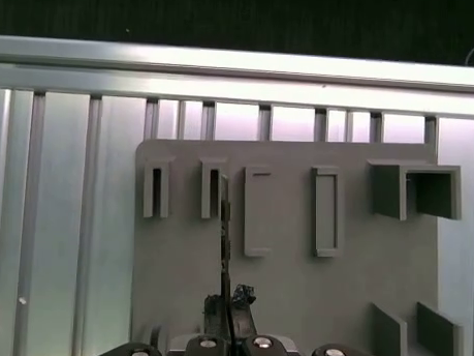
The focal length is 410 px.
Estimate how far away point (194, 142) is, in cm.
27.9
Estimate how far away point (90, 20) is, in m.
1.088
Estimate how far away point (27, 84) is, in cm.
28.4
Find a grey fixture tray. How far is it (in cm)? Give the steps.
Position in the image: (335, 221)
Endpoints: (135, 253), (437, 262)
Span in pixels = sqrt((437 - 135)^2 + (262 - 253)^2) = 302 px
Physical span ≈ 20.7 cm
Distance = focal length * physical span / span in pixels = 410 * 20.7 / 302 = 28.1 cm
